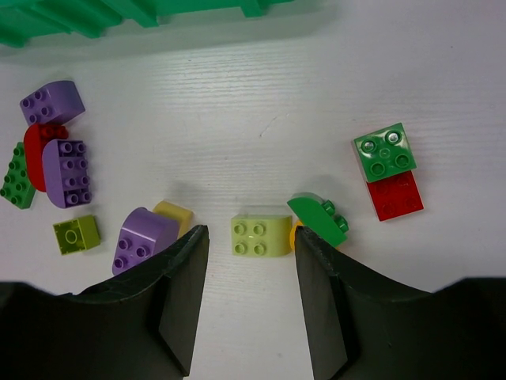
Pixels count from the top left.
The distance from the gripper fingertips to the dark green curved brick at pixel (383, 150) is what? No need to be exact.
Approx. 4 in
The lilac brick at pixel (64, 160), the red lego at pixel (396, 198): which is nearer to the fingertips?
The red lego
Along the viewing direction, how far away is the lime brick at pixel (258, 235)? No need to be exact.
Approx. 10 in
